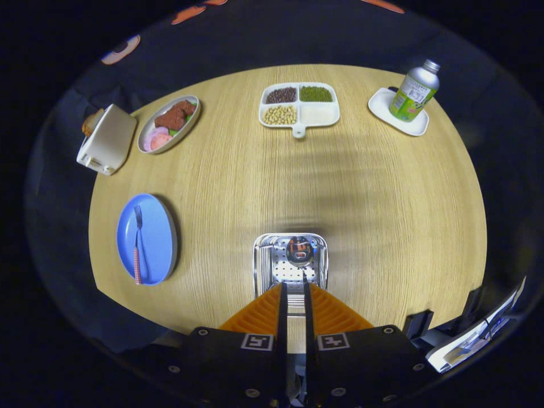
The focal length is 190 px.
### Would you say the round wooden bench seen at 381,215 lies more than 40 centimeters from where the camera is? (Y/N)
N

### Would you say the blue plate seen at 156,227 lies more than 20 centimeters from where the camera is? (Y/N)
Y

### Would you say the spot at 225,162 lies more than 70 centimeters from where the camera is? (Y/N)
N

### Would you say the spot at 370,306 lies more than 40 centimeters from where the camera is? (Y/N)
N

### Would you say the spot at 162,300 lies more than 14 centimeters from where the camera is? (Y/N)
Y

